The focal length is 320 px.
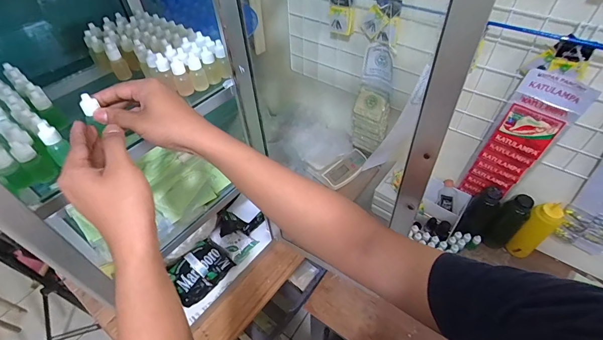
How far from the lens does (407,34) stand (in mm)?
720

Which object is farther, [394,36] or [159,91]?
[394,36]

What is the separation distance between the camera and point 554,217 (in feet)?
2.40

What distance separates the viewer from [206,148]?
0.36 metres

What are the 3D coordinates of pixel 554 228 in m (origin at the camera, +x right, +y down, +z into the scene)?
(0.585, 0.135, 0.747)

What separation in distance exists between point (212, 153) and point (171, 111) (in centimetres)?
6.5

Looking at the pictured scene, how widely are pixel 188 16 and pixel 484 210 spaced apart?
0.78m

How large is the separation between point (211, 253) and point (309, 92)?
22.01 inches

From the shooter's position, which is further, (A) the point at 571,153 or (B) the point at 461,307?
(A) the point at 571,153

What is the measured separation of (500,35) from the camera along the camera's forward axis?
60.4cm

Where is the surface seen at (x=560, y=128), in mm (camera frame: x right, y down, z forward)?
(494, -79, 616)

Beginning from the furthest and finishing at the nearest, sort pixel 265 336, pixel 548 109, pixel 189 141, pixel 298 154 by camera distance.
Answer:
pixel 265 336, pixel 298 154, pixel 548 109, pixel 189 141

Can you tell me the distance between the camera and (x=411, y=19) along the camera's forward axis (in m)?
0.68

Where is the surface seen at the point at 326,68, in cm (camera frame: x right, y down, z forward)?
(7.0, -28.3, 90.4)

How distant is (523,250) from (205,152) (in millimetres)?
844

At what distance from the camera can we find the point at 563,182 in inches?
27.49

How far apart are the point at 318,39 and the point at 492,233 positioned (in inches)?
26.72

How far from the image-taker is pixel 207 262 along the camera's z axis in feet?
2.27

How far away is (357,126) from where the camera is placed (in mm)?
914

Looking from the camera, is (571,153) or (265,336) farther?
(265,336)

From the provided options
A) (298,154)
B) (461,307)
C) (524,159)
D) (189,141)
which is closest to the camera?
(461,307)

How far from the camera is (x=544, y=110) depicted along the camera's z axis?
62.7cm

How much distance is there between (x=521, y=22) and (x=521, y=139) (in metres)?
0.23
